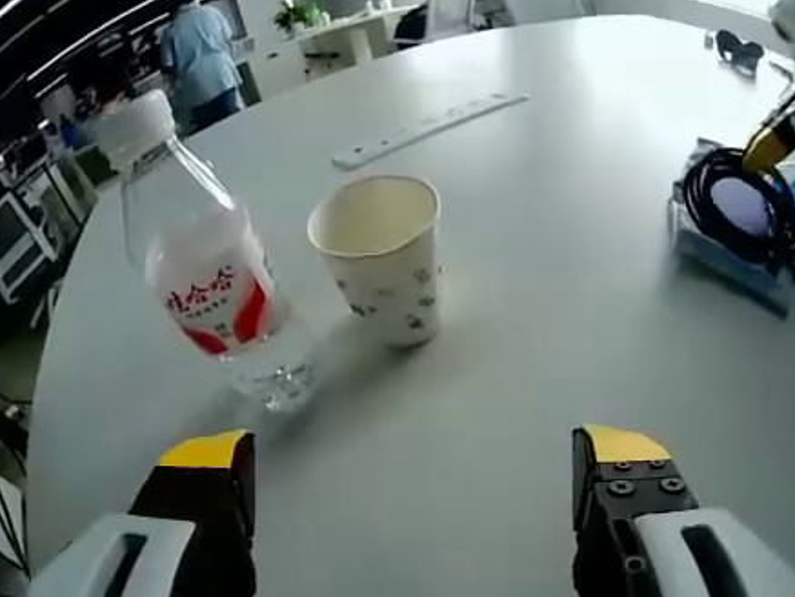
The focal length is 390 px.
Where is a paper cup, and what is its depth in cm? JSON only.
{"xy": [373, 230], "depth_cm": 22.0}
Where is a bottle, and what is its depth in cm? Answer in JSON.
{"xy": [191, 242], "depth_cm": 13.1}
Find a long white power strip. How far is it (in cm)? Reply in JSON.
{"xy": [370, 151], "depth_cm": 44.1}
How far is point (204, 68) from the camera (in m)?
1.974
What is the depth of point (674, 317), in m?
0.193
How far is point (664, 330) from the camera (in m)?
0.189
